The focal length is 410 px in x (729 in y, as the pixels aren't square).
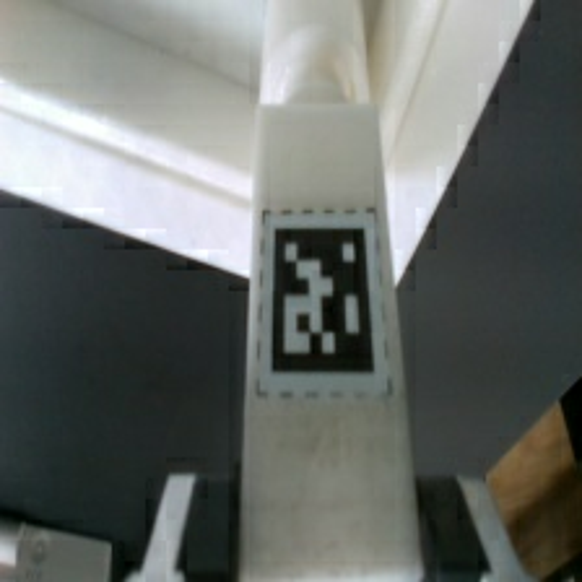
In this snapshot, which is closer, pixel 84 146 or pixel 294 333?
pixel 294 333

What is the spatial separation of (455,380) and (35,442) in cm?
27.8

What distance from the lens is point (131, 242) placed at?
19.2cm

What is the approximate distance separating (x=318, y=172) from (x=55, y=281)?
17.3cm

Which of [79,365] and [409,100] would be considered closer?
[409,100]

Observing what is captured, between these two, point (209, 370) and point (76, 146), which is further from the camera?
point (209, 370)

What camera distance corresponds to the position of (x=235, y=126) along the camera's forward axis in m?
0.140

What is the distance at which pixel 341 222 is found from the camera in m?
0.083

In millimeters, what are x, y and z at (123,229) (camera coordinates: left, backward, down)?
(61, -146, -11)

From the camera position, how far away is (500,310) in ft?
0.701

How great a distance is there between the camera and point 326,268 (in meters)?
0.080

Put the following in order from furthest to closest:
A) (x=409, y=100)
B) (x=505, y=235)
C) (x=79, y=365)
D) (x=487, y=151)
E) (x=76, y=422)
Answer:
1. (x=76, y=422)
2. (x=79, y=365)
3. (x=505, y=235)
4. (x=487, y=151)
5. (x=409, y=100)

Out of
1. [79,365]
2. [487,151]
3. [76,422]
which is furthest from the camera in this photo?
[76,422]

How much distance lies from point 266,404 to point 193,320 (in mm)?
154

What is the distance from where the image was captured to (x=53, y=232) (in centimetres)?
19.0

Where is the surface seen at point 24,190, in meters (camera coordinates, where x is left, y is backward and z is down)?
(0.091, -0.138, -0.018)

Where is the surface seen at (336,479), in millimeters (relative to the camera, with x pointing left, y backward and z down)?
(-7, -69, 18)

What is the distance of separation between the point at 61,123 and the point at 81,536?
0.303 metres

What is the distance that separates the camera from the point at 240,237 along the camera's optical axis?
0.480ft

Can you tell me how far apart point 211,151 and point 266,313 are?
65mm

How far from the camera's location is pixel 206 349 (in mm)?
231

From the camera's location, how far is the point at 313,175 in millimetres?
86

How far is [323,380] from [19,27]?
0.388 ft
